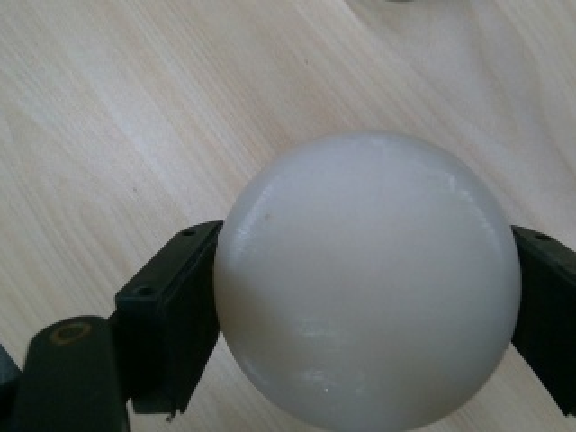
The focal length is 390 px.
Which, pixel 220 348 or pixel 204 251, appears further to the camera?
pixel 220 348

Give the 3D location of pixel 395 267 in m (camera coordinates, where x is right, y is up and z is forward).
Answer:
(0.021, -0.010, 0.074)

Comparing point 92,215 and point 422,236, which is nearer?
point 422,236

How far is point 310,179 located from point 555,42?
146 mm

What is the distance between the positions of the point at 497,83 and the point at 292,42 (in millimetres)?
88

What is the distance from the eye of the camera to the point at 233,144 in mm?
172

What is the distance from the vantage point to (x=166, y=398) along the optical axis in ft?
0.23

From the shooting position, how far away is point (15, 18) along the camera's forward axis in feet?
0.60

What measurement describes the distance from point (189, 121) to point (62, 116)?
58 millimetres

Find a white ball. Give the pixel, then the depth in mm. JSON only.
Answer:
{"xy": [368, 278], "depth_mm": 75}

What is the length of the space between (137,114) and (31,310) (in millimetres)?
102

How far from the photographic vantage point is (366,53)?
16.3 centimetres

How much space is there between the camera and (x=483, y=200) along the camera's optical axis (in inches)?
2.92

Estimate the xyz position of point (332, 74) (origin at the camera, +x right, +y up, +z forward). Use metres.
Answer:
(0.019, 0.060, 0.165)

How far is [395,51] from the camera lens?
0.16m

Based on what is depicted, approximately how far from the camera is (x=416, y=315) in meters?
0.07

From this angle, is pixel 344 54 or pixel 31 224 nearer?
pixel 344 54

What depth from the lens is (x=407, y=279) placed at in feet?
0.24
